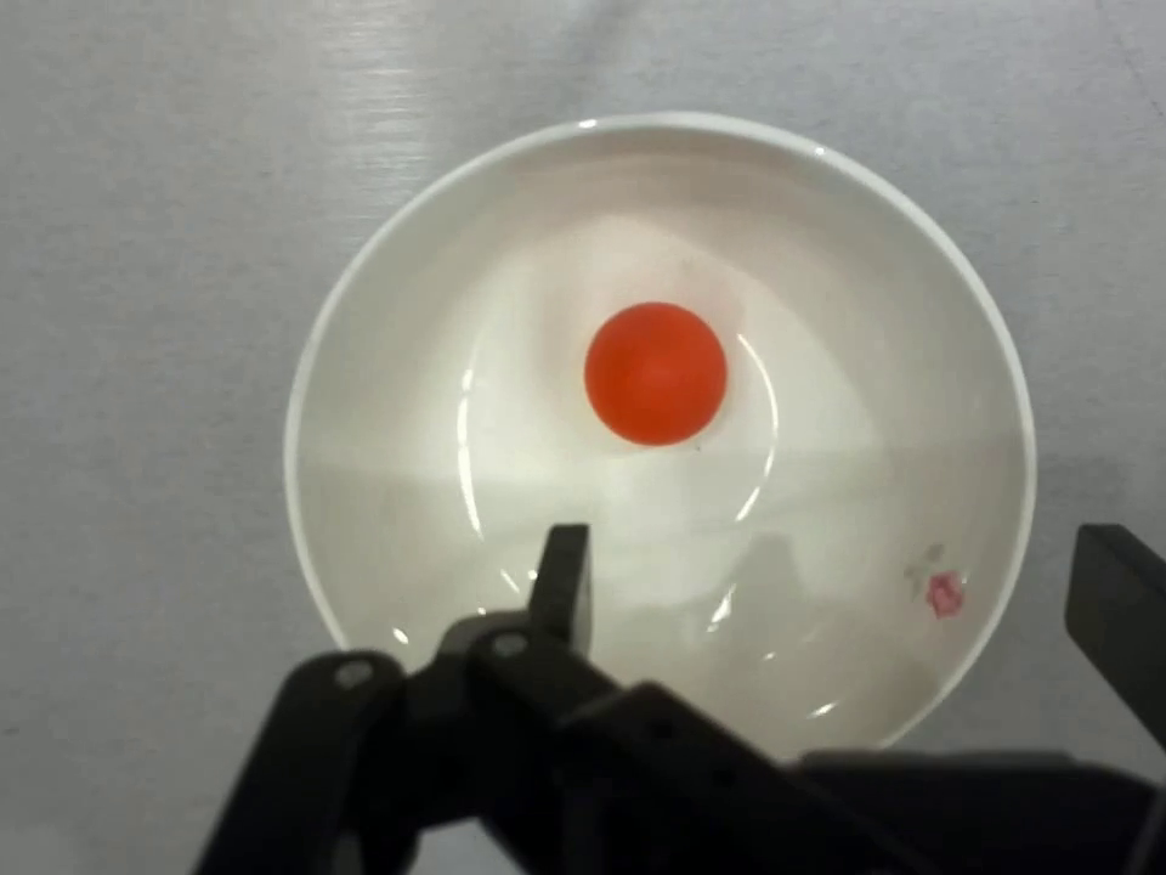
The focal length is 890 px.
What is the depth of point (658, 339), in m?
0.24
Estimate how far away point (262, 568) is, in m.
0.30
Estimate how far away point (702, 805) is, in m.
0.08
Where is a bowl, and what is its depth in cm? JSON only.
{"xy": [882, 304], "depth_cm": 23.3}
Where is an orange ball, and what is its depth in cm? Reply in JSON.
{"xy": [655, 373], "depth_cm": 24.0}
